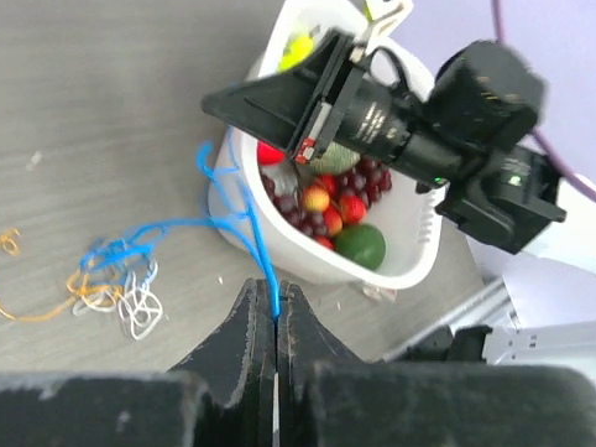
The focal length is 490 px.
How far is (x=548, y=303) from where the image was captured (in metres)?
0.891

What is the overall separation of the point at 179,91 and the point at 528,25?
568 millimetres

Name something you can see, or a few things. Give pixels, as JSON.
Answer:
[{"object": "blue cable", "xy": [181, 222]}]

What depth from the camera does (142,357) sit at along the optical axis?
0.503 m

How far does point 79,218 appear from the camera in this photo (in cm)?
50.1

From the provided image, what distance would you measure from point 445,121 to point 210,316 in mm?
348

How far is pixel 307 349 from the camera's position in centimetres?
8.8

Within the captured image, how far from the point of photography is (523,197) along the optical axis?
37.0 cm

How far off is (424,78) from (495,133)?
38.2 centimetres

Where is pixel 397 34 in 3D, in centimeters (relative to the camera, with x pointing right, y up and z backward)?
(19.5, 37.1, -95.8)

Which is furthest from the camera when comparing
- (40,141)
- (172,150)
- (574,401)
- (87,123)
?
(172,150)

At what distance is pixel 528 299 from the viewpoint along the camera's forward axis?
3.007 feet

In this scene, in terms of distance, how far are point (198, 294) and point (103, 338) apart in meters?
0.117

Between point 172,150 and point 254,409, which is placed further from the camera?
point 172,150

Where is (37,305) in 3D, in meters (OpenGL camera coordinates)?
(-0.250, -0.078, -0.456)

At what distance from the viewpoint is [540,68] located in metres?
0.787

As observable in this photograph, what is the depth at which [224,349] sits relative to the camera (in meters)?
0.088

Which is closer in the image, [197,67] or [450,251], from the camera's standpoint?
[197,67]
